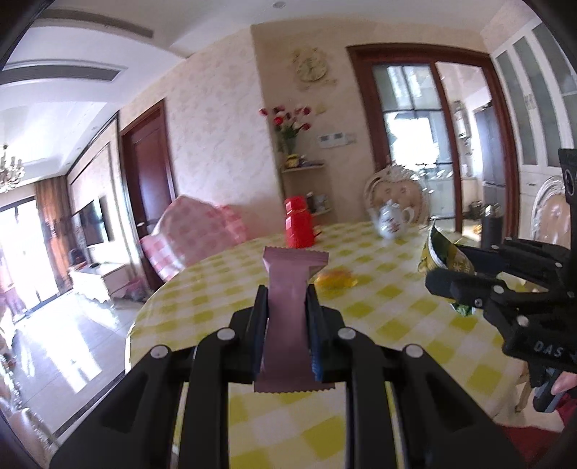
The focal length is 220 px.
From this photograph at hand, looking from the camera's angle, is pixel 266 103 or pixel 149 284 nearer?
pixel 266 103

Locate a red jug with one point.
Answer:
(298, 227)

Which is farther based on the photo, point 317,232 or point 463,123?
point 463,123

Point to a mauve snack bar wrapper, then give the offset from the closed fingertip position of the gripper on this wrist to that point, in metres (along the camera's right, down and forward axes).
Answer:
(289, 310), offset (0.001, -0.001, -0.031)

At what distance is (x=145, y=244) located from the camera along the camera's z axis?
1232 mm

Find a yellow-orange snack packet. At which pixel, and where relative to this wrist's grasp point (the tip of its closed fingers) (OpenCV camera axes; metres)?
(337, 280), offset (0.137, 0.082, 0.465)

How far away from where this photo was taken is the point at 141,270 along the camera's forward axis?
2.466 meters

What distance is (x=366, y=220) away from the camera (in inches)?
70.78

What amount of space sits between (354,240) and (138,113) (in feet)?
8.564

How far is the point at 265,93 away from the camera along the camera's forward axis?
1449 millimetres

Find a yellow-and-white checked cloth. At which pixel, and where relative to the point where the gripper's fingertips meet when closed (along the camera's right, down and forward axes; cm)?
(397,325), offset (22.4, 14.5, 26.1)

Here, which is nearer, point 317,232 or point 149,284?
point 317,232

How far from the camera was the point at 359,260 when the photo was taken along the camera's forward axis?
0.756 metres

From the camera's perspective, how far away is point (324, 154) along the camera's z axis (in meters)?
1.749

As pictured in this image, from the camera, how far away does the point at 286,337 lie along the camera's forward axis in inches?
3.68

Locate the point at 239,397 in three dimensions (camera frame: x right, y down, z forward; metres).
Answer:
(-0.078, 0.256, 0.285)

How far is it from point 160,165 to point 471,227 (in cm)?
447.3

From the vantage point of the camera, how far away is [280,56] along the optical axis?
60.69 inches

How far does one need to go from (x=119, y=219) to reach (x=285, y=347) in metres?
3.237

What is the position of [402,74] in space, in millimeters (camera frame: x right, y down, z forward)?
(1064, -1506, 1445)

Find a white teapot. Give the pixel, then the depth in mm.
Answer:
[391, 220], 864 mm

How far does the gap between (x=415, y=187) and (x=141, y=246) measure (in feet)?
9.837

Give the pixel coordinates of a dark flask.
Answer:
(492,229)
